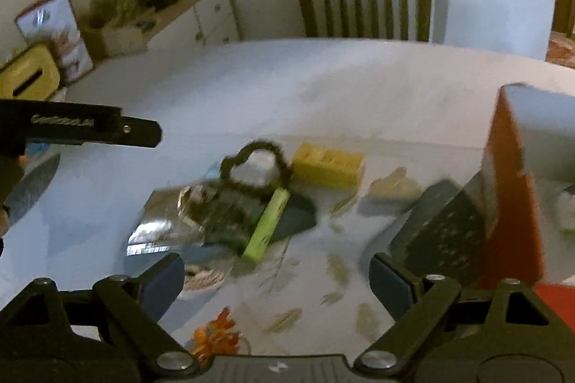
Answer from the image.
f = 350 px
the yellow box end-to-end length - 73 mm
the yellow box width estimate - 38 mm
